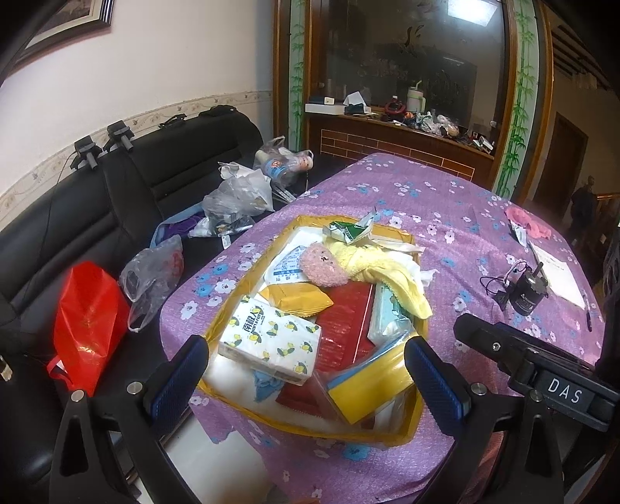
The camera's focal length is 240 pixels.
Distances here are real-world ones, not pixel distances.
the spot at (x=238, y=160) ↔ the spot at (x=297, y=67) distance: 855 millimetres
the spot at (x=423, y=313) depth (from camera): 204 millimetres
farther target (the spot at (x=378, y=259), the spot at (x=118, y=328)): the spot at (x=118, y=328)
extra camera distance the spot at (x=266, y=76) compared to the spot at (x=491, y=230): 978 millimetres
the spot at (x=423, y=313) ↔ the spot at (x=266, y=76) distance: 2049 millimetres
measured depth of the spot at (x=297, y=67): 1239 millimetres
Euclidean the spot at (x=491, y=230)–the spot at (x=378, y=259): 441 millimetres
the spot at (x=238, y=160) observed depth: 1240 millimetres
